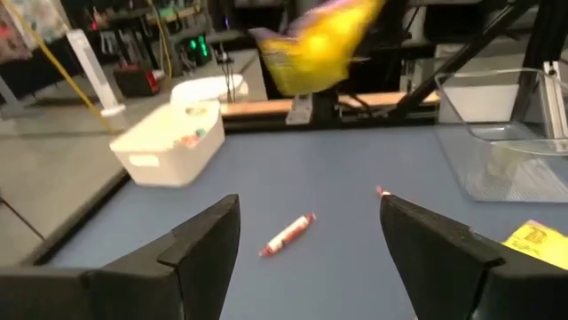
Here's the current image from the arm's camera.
Estimate how far the yellow packet at <537, 240> sits to the left or right of the gripper tips. Use cm. Return JSON. Positive means right. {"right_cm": 25.3}
Would the yellow packet at <537, 240> remain out ahead of the end effector after it moves 7 cm forward? Return JSON. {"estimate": true}
